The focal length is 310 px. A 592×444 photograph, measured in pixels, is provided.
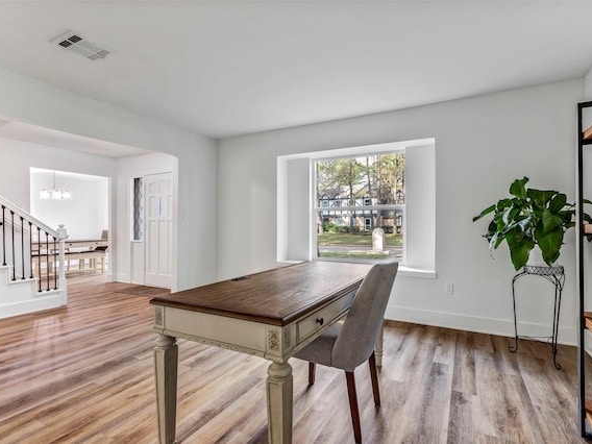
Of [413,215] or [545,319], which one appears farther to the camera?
[413,215]

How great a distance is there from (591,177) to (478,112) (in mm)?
1138

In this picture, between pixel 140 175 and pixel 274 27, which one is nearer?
pixel 274 27

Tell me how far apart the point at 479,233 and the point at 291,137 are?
8.57 feet

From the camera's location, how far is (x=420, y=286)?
3385 millimetres

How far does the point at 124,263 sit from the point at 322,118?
191 inches

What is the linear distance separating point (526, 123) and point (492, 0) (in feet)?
5.10

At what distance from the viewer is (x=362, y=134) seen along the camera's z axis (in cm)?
373

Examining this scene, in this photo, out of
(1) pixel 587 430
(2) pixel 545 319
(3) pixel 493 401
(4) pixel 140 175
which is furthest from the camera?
(4) pixel 140 175

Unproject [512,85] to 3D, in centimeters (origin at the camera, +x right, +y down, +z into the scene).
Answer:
(205, -129, 284)

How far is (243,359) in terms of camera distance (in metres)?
2.57

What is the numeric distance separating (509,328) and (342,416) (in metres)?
2.13

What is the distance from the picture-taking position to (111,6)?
1.89 metres

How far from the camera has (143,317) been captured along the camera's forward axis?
3742 mm

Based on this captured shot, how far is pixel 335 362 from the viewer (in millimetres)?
1570

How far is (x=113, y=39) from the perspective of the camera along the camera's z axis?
7.32ft

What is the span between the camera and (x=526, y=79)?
2.71m

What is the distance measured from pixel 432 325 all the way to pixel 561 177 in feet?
6.21

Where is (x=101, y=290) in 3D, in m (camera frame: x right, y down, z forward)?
(-3.33, 1.17, 5.37)

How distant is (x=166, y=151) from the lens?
417 cm

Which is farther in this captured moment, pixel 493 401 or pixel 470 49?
pixel 470 49

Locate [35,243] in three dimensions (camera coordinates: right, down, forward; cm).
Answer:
(-569, 47, 692)

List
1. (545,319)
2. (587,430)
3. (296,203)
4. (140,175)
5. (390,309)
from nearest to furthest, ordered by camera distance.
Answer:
(587,430), (545,319), (390,309), (296,203), (140,175)
